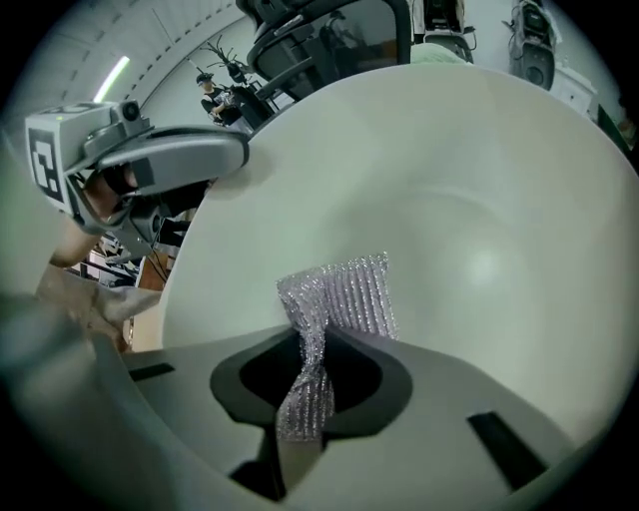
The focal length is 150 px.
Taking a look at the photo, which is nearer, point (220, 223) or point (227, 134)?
point (227, 134)

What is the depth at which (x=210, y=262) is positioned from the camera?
0.316 feet

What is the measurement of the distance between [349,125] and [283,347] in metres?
0.173

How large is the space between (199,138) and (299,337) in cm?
14.3

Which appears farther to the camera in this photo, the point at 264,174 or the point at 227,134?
the point at 264,174

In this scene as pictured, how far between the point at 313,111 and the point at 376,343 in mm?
164

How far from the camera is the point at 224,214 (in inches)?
3.95

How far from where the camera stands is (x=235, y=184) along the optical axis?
0.321ft

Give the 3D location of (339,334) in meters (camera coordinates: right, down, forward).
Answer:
(0.014, 0.053, 0.088)

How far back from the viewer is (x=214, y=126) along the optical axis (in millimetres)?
91

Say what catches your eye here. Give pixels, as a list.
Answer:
- silver mesh scrubber (337, 296)

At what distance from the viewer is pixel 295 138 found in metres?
0.097

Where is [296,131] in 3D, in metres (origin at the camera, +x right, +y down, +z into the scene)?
(-0.016, -0.090, 0.095)

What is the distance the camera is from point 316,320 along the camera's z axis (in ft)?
0.332

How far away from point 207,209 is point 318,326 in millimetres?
118

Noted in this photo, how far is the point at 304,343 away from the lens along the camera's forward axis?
0.096 meters

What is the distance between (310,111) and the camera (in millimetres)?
91
